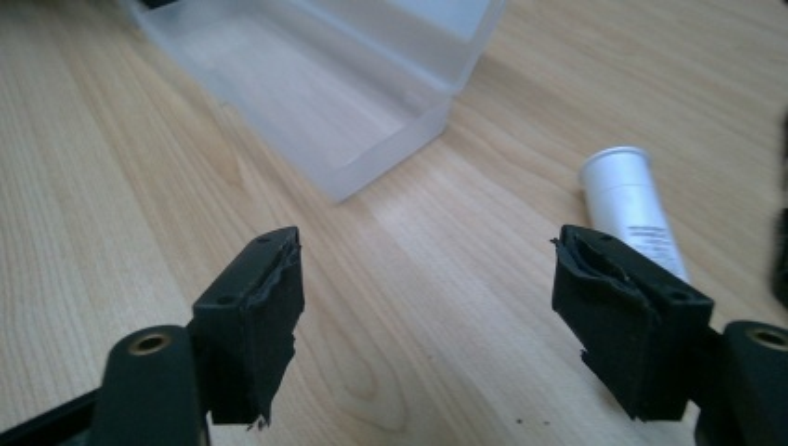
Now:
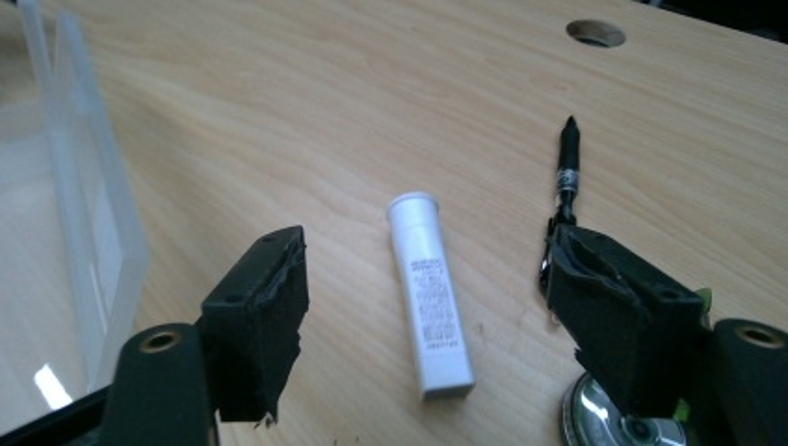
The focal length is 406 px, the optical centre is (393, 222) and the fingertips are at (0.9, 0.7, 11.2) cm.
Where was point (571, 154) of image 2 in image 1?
out of view
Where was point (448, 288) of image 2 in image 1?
[679, 264]
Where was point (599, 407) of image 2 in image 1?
out of view
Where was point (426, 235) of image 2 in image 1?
[642, 196]
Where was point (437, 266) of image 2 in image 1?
[662, 236]
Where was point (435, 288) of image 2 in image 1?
[663, 261]
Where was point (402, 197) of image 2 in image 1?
[607, 151]
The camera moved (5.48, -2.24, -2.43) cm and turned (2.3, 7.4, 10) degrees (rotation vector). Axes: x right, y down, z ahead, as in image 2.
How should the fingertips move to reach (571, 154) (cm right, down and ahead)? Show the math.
Match in image 1: out of view, so can't triangulate
Depth ~ 23.6 cm
Right of the camera = (x - centre x) * depth / focal length = (571 - 393) * 23.6 / 406 = 10.3 cm
Down from the camera = (y - centre y) * depth / focal length = (154 - 222) * 23.6 / 406 = -4.0 cm
From the fingertips = (right, down, depth) - fingertips = (10.3, -4.0, 23.6) - (0.9, 0.7, 11.2) = (9.4, -4.7, 12.4) cm
If I closed now, would that point be between the fingertips? no
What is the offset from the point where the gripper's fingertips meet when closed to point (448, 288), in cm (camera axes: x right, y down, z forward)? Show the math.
Match in image 1: (679, 264)
Lens distortion: small
With the camera's turn undone = (679, 264) rotated by (-2.3, -7.4, -10) degrees = (611, 234)
Disparity in x = 611 - 448 = 163 px
Pixels from centre = 611 - 393 = 218 px
Depth = (focal length * move right - pixels from centre * move ahead) / disparity = (406 * 5.48 - 218 * (-2.43)) / 163 = (2224.88 - (-529.74)) / 163 = 2754.62 / 163 = 16.9 cm
Right of the camera = (x - centre x) * depth / focal length = (448 - 393) * 16.9 / 406 = 2.3 cm
Down from the camera = (y - centre y) * depth / focal length = (288 - 222) * 16.9 / 406 = 2.7 cm
From the fingertips = (right, down, depth) - fingertips = (2.3, 2.7, 16.9) - (0.9, 0.7, 11.2) = (1.4, 2.0, 5.7) cm
If I closed now, would that point be between the fingertips? no
